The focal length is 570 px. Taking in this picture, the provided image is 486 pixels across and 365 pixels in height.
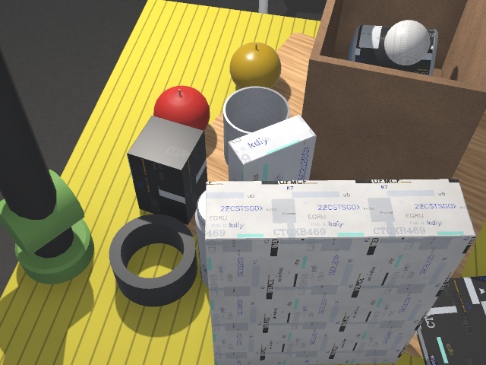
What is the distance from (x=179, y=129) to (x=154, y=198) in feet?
0.327

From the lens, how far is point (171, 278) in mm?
667

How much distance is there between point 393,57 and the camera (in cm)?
73.4

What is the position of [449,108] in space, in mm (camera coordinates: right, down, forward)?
(231, -83, 644)

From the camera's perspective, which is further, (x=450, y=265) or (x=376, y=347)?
(x=376, y=347)

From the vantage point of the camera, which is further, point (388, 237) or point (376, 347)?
point (376, 347)

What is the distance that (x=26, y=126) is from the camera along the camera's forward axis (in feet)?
1.764

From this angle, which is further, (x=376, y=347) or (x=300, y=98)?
(x=300, y=98)

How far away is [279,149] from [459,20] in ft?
1.501

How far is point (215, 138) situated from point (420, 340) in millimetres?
400

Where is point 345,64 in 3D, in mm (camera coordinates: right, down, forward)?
(113, -131, 638)

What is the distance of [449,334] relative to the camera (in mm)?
661

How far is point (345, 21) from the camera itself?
934 millimetres

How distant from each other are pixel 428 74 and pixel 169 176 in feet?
1.230

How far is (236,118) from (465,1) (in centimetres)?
38.2

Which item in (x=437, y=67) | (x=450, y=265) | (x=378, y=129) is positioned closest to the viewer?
(x=450, y=265)

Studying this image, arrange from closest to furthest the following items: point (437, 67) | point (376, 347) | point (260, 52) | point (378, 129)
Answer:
point (376, 347) → point (378, 129) → point (260, 52) → point (437, 67)

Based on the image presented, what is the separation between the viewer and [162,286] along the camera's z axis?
66.1cm

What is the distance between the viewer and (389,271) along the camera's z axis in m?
0.482

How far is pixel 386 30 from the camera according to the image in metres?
0.785

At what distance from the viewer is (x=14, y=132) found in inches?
20.61

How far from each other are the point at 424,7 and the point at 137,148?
0.498 metres

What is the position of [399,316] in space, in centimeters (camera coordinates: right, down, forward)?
(15.1, 12.9, 55.5)
